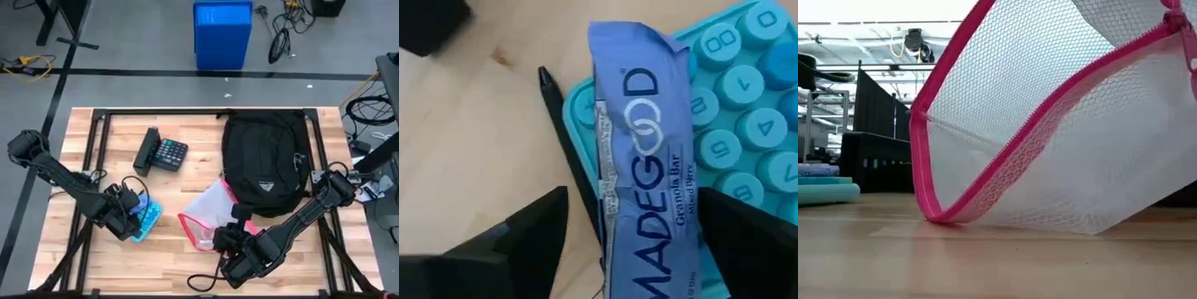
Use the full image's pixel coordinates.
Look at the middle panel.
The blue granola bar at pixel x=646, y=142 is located 1.1in from the end effector's fingertips.
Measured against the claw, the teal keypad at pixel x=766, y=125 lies right.
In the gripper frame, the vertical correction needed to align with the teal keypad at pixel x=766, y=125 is 1.2in up.
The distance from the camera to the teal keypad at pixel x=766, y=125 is 4.2in.
